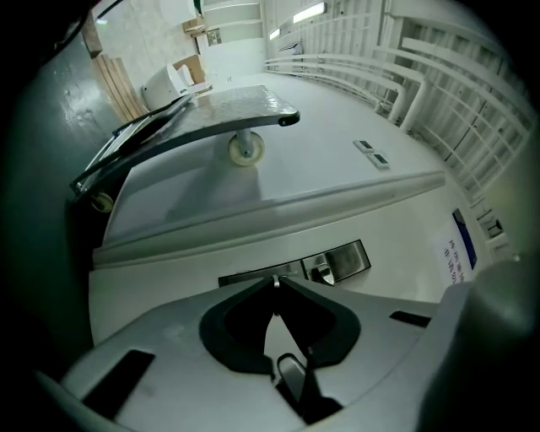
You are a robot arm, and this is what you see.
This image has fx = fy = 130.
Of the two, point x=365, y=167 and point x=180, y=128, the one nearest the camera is point x=180, y=128.
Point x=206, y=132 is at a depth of 269 mm.
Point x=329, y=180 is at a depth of 396 mm.
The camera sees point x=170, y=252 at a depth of 288 mm.
